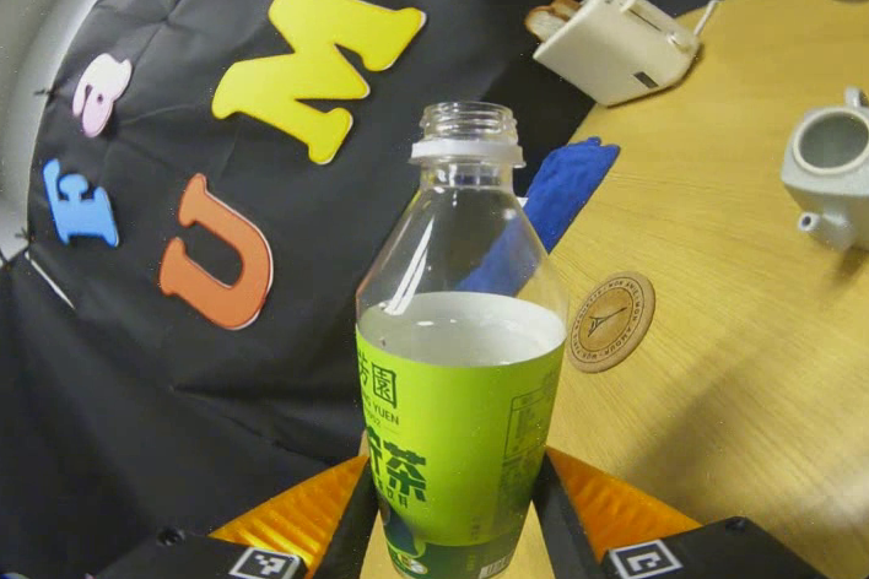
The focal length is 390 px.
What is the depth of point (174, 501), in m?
0.543
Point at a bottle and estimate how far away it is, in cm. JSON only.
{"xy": [464, 299], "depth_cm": 9.0}
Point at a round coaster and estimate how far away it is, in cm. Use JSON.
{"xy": [611, 322], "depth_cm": 31.8}
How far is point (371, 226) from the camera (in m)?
0.610
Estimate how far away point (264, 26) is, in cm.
45.4
